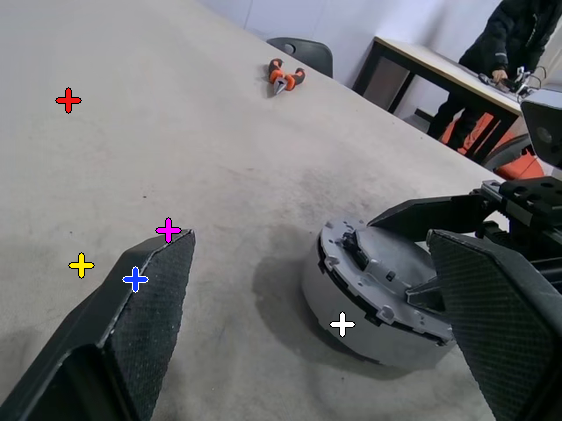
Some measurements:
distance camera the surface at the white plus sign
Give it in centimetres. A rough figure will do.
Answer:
16 cm
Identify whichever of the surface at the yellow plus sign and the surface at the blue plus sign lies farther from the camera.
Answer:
the surface at the yellow plus sign
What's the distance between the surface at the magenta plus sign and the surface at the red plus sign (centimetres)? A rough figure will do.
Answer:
15 cm
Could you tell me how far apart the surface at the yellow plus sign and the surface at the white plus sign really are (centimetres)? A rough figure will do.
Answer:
12 cm
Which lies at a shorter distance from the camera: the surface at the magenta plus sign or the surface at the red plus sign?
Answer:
the surface at the magenta plus sign
